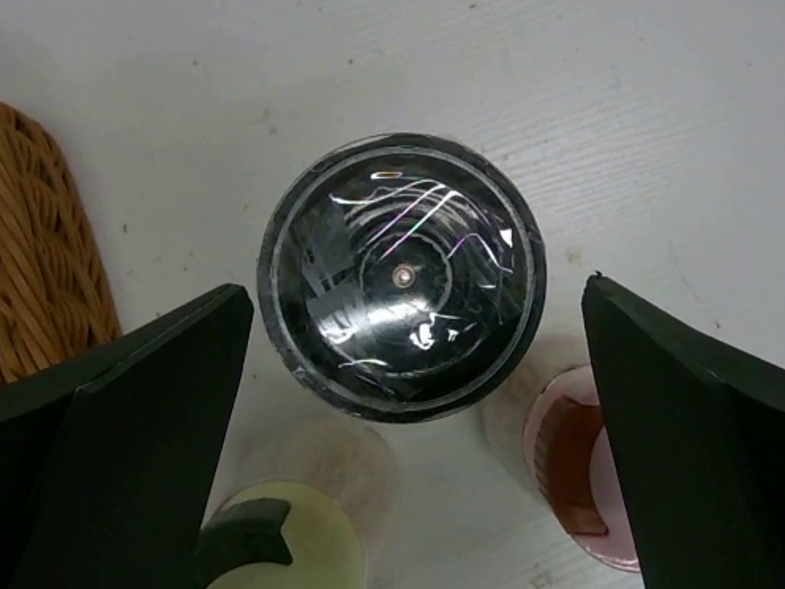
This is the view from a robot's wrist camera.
Checking alignment with the pink cap near 583,465: does the arm go left or right? right
Based on this wrist cam shot, is the cream cap near 283,543 left of where the TCP is now? (yes/no) Yes.
How far left or right of the fingertips is the shiny silver-capped jar near 403,278? Answer in meters. Number only. Count right as positive. -0.002
I want to know how far the pink cap near 583,465 is from the camera. Answer in meters. Number only. 0.151
